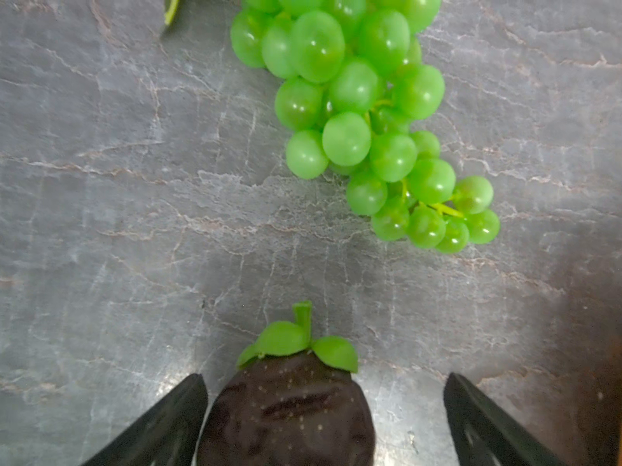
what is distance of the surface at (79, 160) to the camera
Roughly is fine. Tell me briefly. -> Around 5 inches.
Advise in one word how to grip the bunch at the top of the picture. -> Gently
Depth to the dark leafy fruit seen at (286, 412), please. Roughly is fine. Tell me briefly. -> The dark leafy fruit seen at (286, 412) sits about 3 inches away.
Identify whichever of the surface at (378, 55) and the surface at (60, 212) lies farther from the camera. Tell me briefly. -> That's the surface at (60, 212).
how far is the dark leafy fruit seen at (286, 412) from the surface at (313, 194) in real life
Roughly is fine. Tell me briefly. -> approx 4 inches
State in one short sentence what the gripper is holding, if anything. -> The gripper's jaws are open and do not appear to be holding anything.
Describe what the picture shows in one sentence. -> A bunch of green grapes and a dark brown fruit with green leaves lie on a grey stone-look surface, with two dark gripper fingers at the bottom edge.
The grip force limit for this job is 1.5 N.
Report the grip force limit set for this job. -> The grip force limit is 1.5 N.
